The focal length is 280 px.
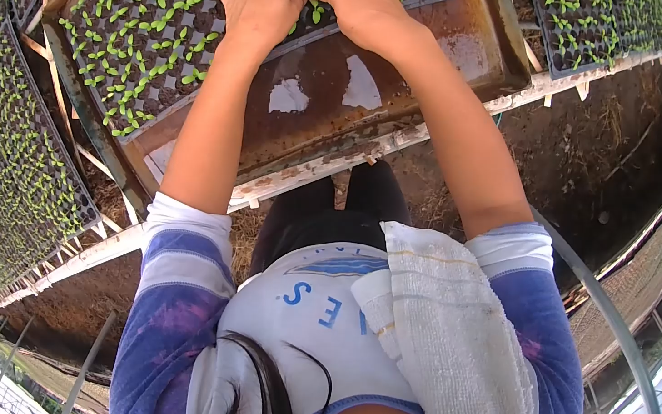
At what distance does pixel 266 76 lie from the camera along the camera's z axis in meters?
0.368

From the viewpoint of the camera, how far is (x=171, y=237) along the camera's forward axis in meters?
0.235

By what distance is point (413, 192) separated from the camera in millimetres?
1391

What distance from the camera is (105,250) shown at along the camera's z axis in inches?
21.48

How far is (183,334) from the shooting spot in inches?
6.92

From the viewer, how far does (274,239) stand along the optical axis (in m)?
0.518

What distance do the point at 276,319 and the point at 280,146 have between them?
0.981 ft

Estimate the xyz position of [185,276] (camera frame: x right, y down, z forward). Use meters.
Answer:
(-0.125, 0.062, 0.214)

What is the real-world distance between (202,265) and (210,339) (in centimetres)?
7.3

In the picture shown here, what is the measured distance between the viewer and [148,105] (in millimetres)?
350

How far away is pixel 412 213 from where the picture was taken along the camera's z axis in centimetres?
150.0

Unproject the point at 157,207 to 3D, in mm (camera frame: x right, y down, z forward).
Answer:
(-179, 3, 250)

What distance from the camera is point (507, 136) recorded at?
53.13 inches

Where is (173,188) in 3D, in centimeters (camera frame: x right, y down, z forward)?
(-15.8, -1.7, 24.9)

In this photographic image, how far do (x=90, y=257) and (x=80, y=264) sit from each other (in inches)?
3.18
